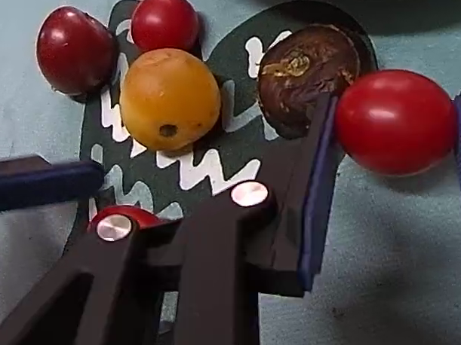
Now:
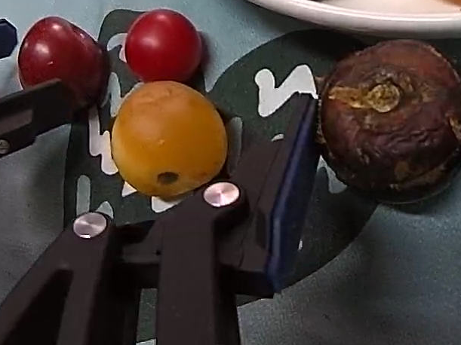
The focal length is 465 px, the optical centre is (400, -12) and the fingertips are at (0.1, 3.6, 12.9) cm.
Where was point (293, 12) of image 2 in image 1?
out of view
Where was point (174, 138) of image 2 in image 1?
[173, 91]
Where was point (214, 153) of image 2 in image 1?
[209, 105]
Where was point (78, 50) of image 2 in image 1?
[90, 33]
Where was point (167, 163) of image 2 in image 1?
[168, 115]
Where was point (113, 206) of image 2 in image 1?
[123, 168]
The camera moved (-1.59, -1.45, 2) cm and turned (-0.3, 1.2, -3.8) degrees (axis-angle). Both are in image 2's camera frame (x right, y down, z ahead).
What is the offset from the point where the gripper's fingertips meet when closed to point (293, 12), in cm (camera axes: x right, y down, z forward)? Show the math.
Match in image 1: out of view, so can't triangulate
Depth by eye ≈ 13.4 cm
Right of the camera = (x − centre x) × depth / focal length = (293 − 400) × 13.4 / 465 = -3.1 cm
Down from the camera = (y − centre y) × depth / focal length = (12 − (-12)) × 13.4 / 465 = 0.7 cm
Offset = (right, down, depth) − fingertips = (-3.1, 0.7, 13.4) − (0.1, 3.6, 12.9) = (-3.2, -2.9, 0.5) cm
Is that point where the fingertips would close? no
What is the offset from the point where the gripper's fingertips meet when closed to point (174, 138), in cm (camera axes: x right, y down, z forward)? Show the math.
Match in image 1: (173, 91)
Lens distortion: too large to triangulate
Depth by eye ≈ 11.8 cm
Right of the camera ≈ -6.5 cm
Down from the camera ≈ 4.3 cm
Offset = (right, down, depth) − fingertips = (-6.5, 4.3, 11.8) − (0.1, 3.6, 12.9) = (-6.6, 0.7, -1.1) cm
Is that point where the fingertips would close? no
